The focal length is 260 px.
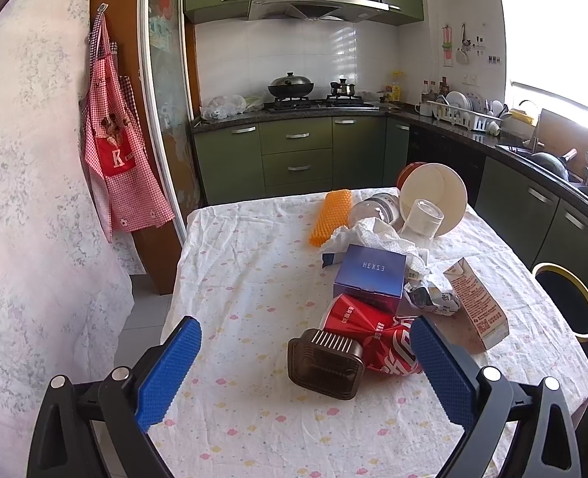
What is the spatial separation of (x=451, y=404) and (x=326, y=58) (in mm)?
2079

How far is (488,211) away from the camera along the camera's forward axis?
862 millimetres

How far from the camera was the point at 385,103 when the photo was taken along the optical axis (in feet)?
5.368

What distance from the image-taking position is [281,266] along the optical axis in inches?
14.46

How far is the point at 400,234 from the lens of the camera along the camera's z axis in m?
0.357

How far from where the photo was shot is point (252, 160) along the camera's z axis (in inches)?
57.02

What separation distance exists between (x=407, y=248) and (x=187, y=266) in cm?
31.9

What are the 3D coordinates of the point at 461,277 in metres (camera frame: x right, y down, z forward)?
(0.202, 0.045, 0.262)

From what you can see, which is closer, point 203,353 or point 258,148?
point 203,353

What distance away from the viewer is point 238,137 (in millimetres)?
1361

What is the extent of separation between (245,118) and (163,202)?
0.740 metres

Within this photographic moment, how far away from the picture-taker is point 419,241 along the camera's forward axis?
33.6cm

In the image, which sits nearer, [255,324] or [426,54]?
[255,324]

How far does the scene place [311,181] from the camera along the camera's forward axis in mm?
1600

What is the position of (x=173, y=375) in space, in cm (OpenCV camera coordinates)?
(-4.6, 5.0, 7.9)

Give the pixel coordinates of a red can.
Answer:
(371, 337)

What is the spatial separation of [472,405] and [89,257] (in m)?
0.987

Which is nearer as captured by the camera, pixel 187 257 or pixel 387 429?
pixel 387 429
